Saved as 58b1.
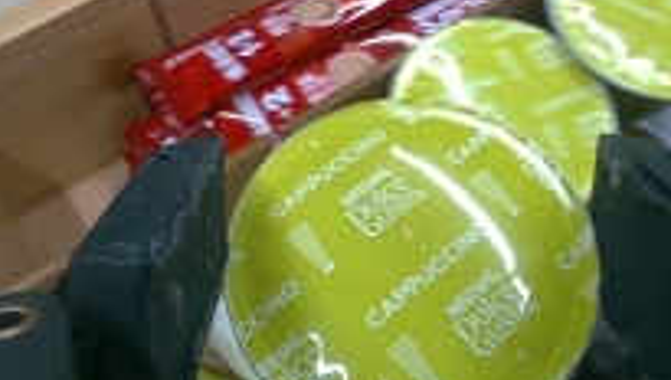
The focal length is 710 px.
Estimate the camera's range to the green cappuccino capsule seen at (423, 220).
0.097 metres.

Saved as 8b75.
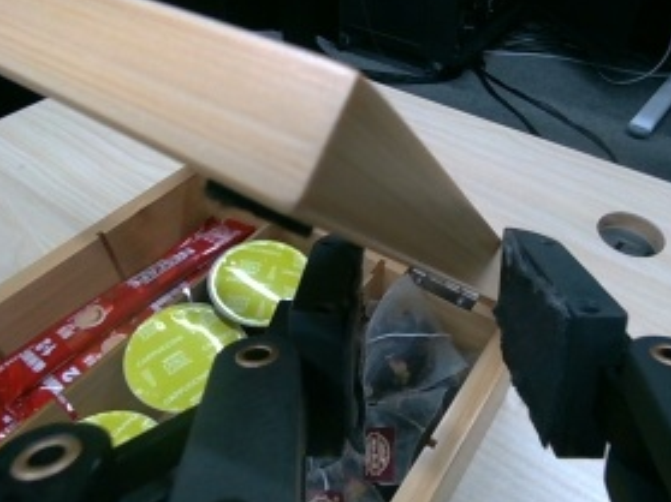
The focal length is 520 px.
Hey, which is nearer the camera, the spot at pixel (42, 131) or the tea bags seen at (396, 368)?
The tea bags seen at (396, 368) are closer to the camera.

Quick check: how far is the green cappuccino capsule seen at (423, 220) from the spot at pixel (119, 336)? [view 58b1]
approx 0.043 metres

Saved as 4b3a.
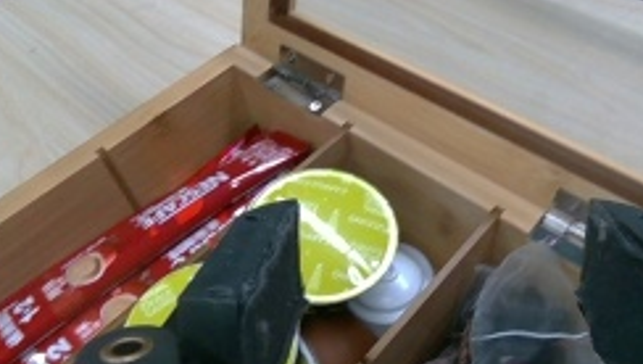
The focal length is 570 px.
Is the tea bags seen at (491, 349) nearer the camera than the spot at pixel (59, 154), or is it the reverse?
The tea bags seen at (491, 349).

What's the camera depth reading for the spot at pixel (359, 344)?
The spot at pixel (359, 344) sits about 0.195 metres away.

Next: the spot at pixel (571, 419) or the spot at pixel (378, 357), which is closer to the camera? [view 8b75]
The spot at pixel (571, 419) is closer.

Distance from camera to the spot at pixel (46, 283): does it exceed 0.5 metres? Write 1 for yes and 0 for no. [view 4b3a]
0

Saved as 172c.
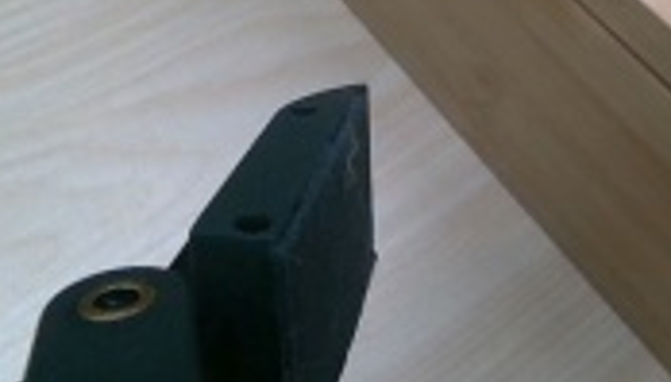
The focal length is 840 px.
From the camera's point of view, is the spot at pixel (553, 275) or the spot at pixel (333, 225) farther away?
I'd go with the spot at pixel (553, 275).

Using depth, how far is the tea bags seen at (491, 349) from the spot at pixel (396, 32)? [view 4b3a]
Close to 0.123 metres.

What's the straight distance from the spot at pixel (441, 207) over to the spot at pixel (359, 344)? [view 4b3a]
Looks like 0.058 metres.

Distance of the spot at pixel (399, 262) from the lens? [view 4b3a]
Approximately 0.221 metres.

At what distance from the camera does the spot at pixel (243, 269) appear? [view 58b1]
It's about 0.098 metres away.

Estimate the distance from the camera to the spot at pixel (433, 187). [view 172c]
0.206 metres.

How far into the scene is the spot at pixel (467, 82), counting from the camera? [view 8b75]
1.768 metres or so.

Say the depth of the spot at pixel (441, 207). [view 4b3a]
It's about 0.211 metres away.

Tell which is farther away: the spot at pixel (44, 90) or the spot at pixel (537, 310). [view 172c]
The spot at pixel (44, 90) is farther.

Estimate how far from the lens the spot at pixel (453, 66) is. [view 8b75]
Depth: 1.732 metres.

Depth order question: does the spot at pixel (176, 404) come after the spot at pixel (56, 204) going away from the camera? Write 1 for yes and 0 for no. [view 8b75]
0

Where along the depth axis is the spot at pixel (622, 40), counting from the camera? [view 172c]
It's about 0.131 metres away.

